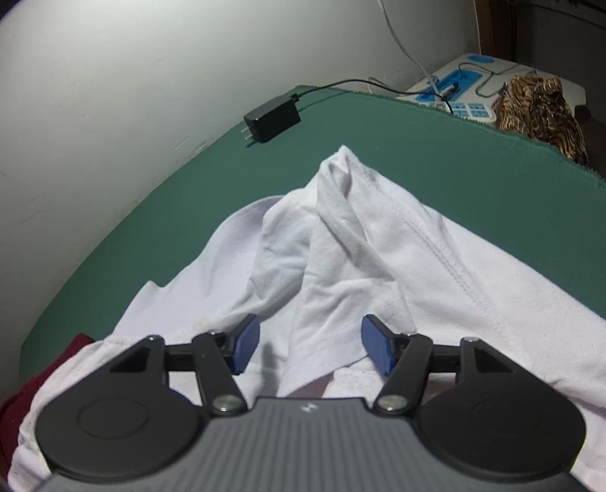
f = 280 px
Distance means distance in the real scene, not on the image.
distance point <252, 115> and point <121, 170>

Just about 22.1 cm.

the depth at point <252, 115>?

Somewhere near 34.2 cm.

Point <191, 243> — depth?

The depth is 27.5 cm.

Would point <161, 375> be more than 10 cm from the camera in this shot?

no

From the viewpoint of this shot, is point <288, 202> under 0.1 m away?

no

